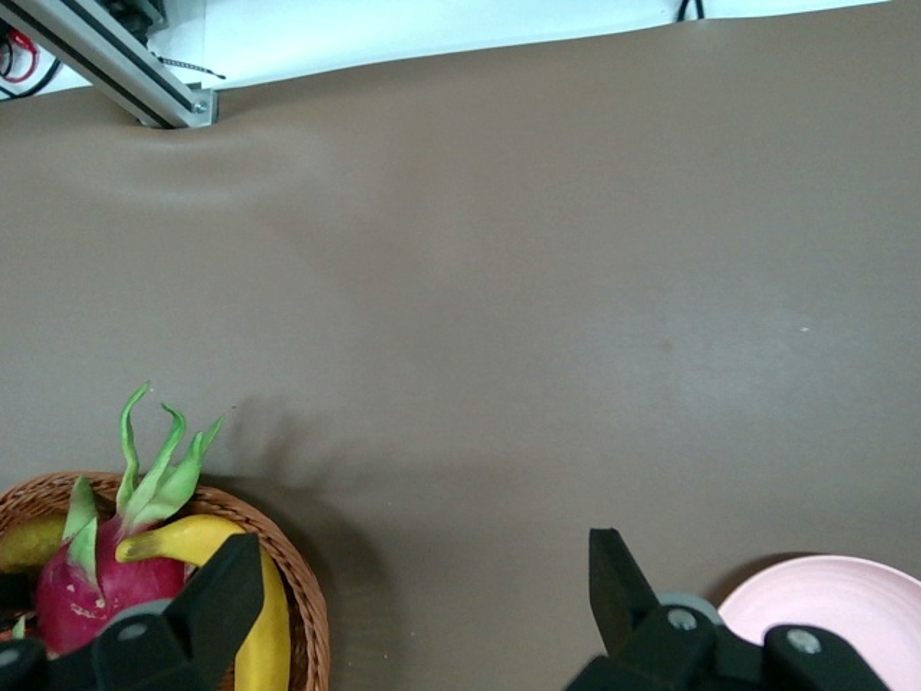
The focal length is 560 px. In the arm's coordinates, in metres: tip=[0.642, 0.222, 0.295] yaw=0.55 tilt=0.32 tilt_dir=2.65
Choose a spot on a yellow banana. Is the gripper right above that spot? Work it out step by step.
Yellow banana: at (190, 540)
Going straight down, the gripper lands at: (508, 476)
Error right in the picture ≈ -0.220 m
Error up in the picture ≈ -0.038 m
Picture right, in the arm's axes = (cos(yaw), sin(yaw)) = (cos(0.55), sin(0.55)) = (0.853, 0.523)
Picture up, in the arm's axes = (-sin(yaw), cos(yaw)) = (-0.523, 0.853)
Move = error right × picture right + error up × picture up = -0.220 × (0.853, 0.523) + (-0.038) × (-0.523, 0.853) = (-0.168, -0.147) m
New position = tip + move = (0.642, 0.222) + (-0.168, -0.147) = (0.474, 0.075) m
Distance to move = √((-0.168)² + (-0.147)²) = 0.223 m
Lined up (within 0.02 m)? 0.223 ≥ 0.02, so no
